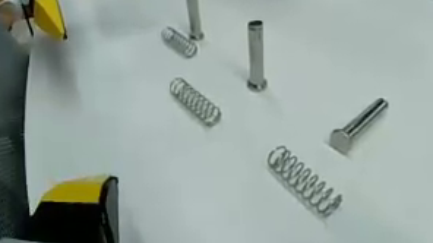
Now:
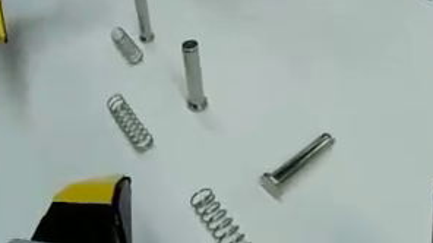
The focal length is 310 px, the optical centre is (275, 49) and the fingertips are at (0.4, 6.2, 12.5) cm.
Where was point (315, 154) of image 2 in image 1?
[376, 114]
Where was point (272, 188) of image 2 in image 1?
[343, 142]
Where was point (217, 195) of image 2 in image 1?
[292, 151]
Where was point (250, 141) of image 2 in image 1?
[312, 110]
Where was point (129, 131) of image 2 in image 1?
[195, 109]
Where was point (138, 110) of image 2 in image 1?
[201, 90]
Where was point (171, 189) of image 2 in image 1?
[245, 153]
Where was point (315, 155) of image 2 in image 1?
[376, 115]
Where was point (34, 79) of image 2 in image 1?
[82, 77]
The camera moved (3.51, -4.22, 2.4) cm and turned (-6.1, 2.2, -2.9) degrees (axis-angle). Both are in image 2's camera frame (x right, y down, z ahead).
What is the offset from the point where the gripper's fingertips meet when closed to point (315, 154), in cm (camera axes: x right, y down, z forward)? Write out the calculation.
In image 1: (376, 114)
Lens distortion: small
Corrected for the turn = (376, 114) rotated by (6.1, -2.2, 2.9) degrees = (359, 84)
Disparity in y = 84 - 154 = -70 px
Pixels from centre = 84 - 49 = 35 px
Depth = (focal length · move down - pixels from centre · move ahead) / disparity = (310 · (-4.22) - 35 · 2.4) / (-70) = (-1308.2 - 84) / (-70) = -1392.2 / (-70) = 19.9 cm
Right of the camera ≈ 2.7 cm
Down from the camera ≈ 7.0 cm
From the fingertips = (right, down, depth) - fingertips = (2.7, 7.0, 19.9) - (0.4, 6.2, 12.5) = (2.3, 0.8, 7.4) cm
Is that point where the fingertips would close? no
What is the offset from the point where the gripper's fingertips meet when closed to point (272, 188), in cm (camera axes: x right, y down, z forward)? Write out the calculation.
In image 1: (343, 142)
Lens distortion: noticeable, but triangulation still works here
Corrected for the turn = (343, 142) rotated by (6.1, -2.2, 2.9) degrees = (325, 109)
Disparity in y = 109 - 188 = -79 px
Pixels from centre = 109 - 49 = 60 px
Depth = (focal length · move down - pixels from centre · move ahead) / disparity = (310 · (-4.22) - 60 · 2.4) / (-79) = (-1308.2 - 144) / (-79) = -1452.2 / (-79) = 18.4 cm
Right of the camera ≈ -0.2 cm
Down from the camera ≈ 8.8 cm
From the fingertips = (right, down, depth) - fingertips = (-0.2, 8.8, 18.4) - (0.4, 6.2, 12.5) = (-0.6, 2.6, 5.9) cm
Is that point where the fingertips would close? no
